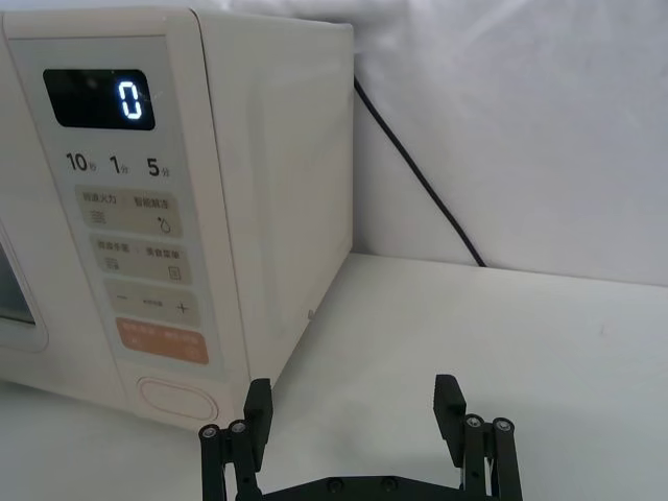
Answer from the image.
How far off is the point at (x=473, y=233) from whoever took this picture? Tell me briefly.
Depth: 47.2 centimeters.
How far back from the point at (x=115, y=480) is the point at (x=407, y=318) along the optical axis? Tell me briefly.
Roughly 14.7 centimeters.
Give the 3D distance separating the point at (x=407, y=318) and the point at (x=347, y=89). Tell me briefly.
Somewhere around 22.9 centimeters.
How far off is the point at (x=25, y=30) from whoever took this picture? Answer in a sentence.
It's roughly 16.8 centimeters from the lens.
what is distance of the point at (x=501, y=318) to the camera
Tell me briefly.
Approximately 39.8 centimeters.
